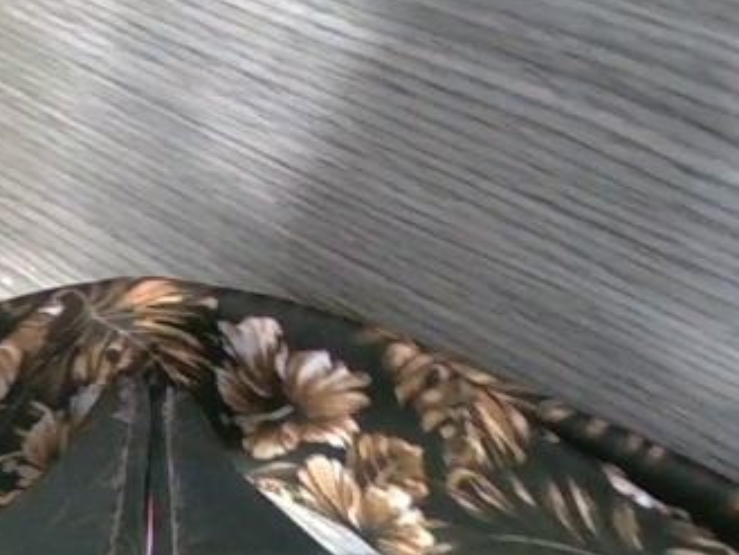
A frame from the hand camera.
From where this photo was taken, how far away is the spot at (225,16)? Reply in plain English.

Looking through the camera, the spot at (225,16) is about 5.2in away.

How far away does the spot at (192,142) sit from the point where this was shot? Reply in plain English.

From the viewpoint of this photo, the spot at (192,142) is 5.7in away.

Of the two, the spot at (77,459) and the spot at (302,333), which is closest to the camera? Reply in plain English.

In the comparison between the spot at (77,459) and the spot at (302,333), the closer to the camera is the spot at (77,459).

What's the z-distance of the spot at (279,219) from the camera? Reply in plain English.

The distance between the lens and the spot at (279,219) is 5.7in.

Compute the norm of the vector from the spot at (326,380) to the spot at (225,16). Reply in plain English.

Straight-line distance, the spot at (326,380) to the spot at (225,16): 2.1in.

Which is the far one, the spot at (326,380) or the spot at (589,104)? Reply in plain English.

Between the spot at (326,380) and the spot at (589,104), the greater distance from the camera belongs to the spot at (326,380).

